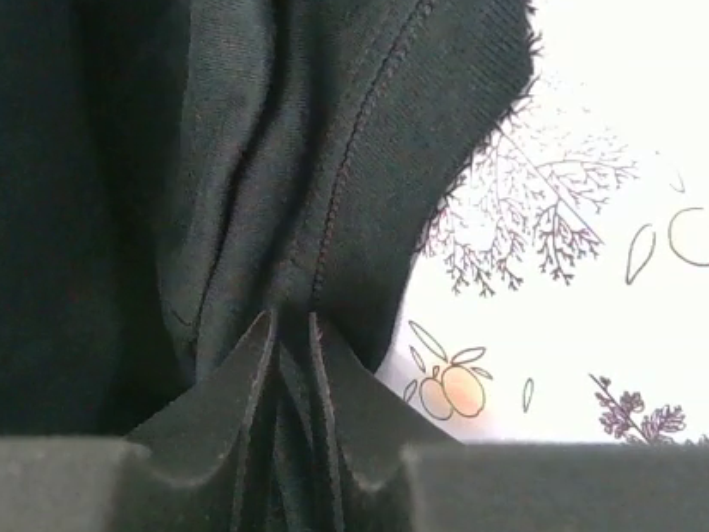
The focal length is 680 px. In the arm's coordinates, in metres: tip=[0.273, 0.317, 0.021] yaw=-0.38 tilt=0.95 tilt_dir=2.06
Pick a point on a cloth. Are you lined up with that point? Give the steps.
Cloth: pixel (629, 275)
Spot straight below the gripper: (293, 326)
Gap right in the picture ~ 0.067 m
Gap up in the picture ~ 0.029 m
Picture right, in the arm's axes = (cos(yaw), sin(yaw)) = (cos(-0.38), sin(-0.38)) = (0.929, -0.371)
Picture up, in the arm's axes = (-sin(yaw), cos(yaw)) = (0.371, 0.929)
Move = gap right * picture right + gap up * picture up = 0.067 * (0.929, -0.371) + 0.029 * (0.371, 0.929) = (0.073, 0.002) m
New position = tip + move = (0.273, 0.317) + (0.073, 0.002) = (0.346, 0.319) m
Distance to move = sqrt(0.073**2 + 0.002**2) = 0.073 m
Lined up (within 0.02 m)? 0.073 >= 0.02, so no
